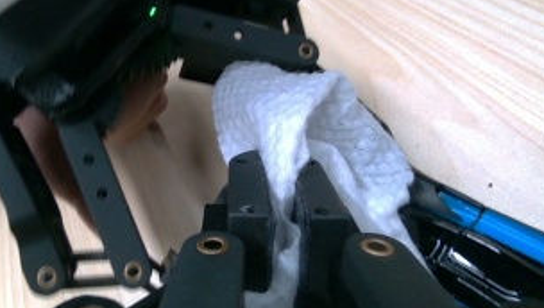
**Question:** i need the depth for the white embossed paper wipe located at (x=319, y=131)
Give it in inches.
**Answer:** 4.1 in

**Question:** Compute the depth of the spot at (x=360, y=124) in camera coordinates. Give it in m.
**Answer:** 0.107 m

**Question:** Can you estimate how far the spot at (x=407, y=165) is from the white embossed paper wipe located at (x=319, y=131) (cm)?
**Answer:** 2.5 cm

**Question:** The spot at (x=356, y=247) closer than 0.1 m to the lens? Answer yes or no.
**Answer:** yes

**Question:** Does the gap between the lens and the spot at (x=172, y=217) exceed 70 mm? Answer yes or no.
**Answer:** yes

